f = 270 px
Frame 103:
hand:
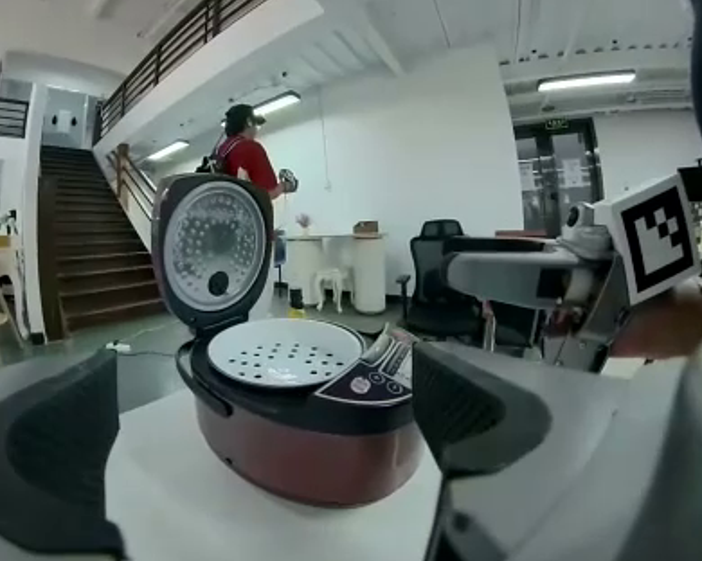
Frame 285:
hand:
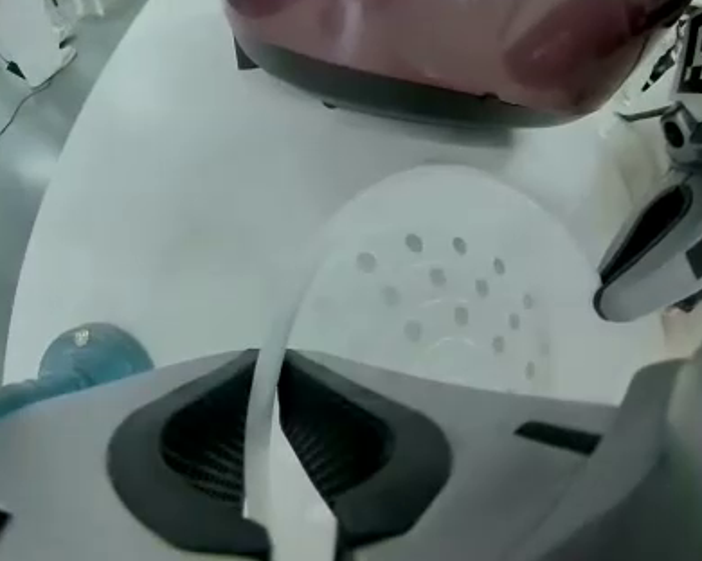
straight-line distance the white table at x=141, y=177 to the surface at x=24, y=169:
1.15 m
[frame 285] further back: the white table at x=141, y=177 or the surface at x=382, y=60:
the white table at x=141, y=177
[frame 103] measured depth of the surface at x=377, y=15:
1.60 m
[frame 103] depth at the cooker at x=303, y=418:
0.26 m
